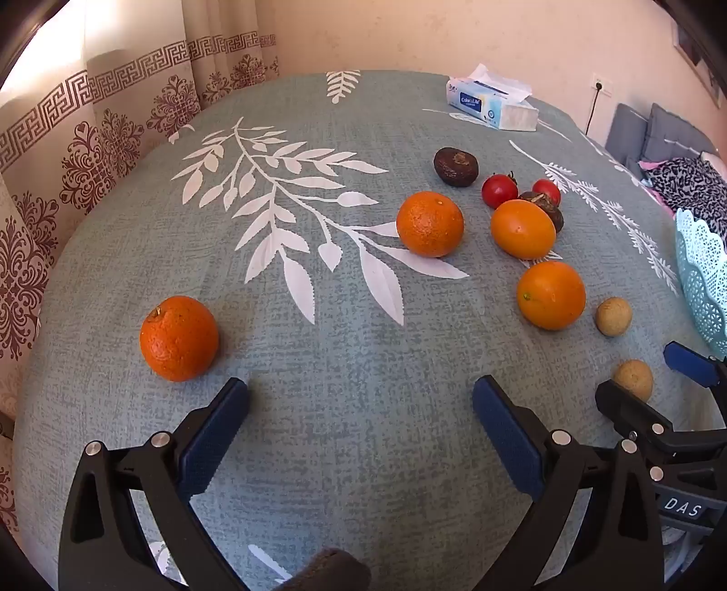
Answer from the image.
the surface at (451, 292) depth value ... 0.143 metres
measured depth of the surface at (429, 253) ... 0.149 metres
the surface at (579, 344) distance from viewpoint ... 0.120 metres
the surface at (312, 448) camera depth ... 0.097 metres
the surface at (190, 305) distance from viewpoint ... 0.105 metres
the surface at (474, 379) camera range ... 0.112 metres
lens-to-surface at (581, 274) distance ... 0.153 metres
